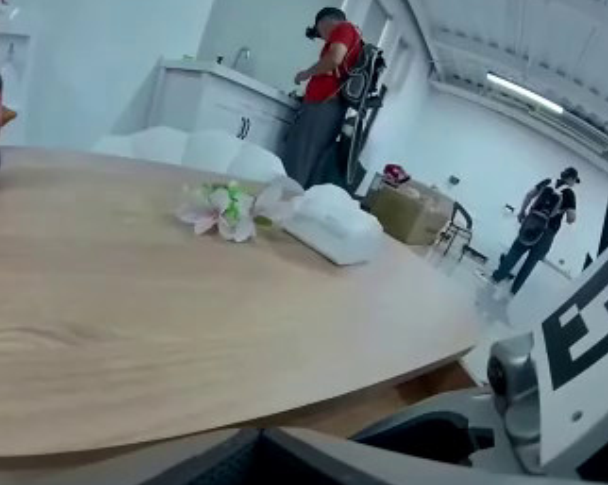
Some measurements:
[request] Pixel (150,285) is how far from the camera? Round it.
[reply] approximately 17 centimeters
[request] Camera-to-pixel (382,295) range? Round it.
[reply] approximately 31 centimeters
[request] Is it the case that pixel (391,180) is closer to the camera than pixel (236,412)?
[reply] no
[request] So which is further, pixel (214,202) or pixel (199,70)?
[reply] pixel (199,70)
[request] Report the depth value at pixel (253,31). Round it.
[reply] approximately 192 centimeters
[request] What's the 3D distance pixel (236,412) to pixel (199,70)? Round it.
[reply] approximately 157 centimeters
